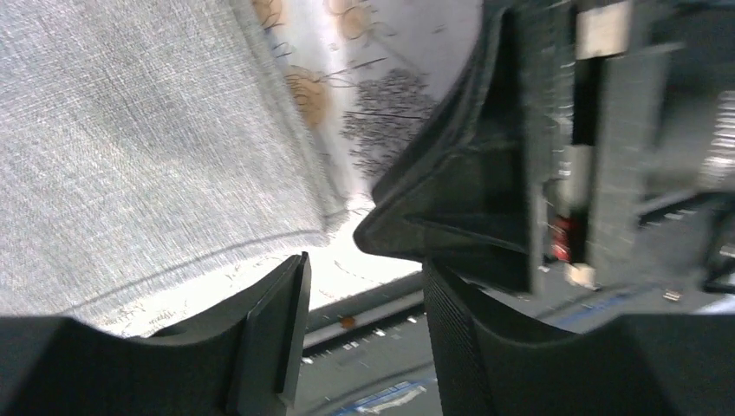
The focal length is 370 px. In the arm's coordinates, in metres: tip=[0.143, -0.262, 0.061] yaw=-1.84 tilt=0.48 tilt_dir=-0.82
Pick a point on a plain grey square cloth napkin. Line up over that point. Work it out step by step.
Plain grey square cloth napkin: at (161, 173)
Where the gripper would land: (338, 204)
Offset right in the picture ≈ -0.079 m
Offset up in the picture ≈ 0.025 m
Picture right, in the arm's axes = (cos(yaw), sin(yaw)) = (cos(-1.84), sin(-1.84)) = (-0.266, -0.964)
Picture up, in the arm's axes = (-sin(yaw), cos(yaw)) = (0.964, -0.266)
Move = offset right × picture right + offset up × picture up = -0.079 × (-0.266, -0.964) + 0.025 × (0.964, -0.266) = (0.045, 0.070) m
Goal = tip + move = (0.143, -0.262) + (0.045, 0.070) = (0.188, -0.192) m
Length of the move = √(0.045² + 0.070²) = 0.083 m
Lined up before moving (within 0.02 m)? 0.083 ≥ 0.02, so no
